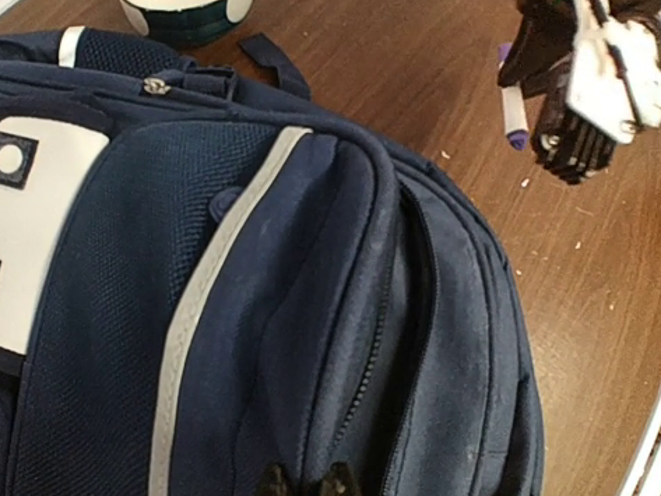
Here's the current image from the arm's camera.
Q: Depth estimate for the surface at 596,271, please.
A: Roughly 328 mm from the viewpoint.
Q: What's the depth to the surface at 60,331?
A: Its depth is about 178 mm.
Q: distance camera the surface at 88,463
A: It's about 159 mm away.
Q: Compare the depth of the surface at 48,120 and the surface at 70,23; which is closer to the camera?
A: Should be the surface at 48,120.
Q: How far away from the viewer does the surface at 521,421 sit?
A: Estimated at 192 mm.
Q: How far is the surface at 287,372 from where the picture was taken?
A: The surface at 287,372 sits about 107 mm away.
